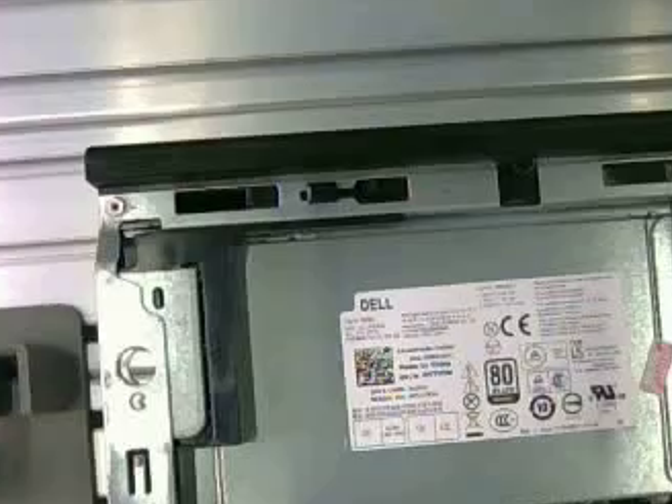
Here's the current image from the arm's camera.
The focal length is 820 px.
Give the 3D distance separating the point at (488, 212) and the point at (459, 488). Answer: 7.5 cm.
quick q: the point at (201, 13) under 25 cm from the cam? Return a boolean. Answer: False
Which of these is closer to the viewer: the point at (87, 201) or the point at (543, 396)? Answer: The point at (543, 396).
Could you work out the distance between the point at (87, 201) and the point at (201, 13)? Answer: 10.5 cm.
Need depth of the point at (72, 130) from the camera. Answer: 39.5 cm.
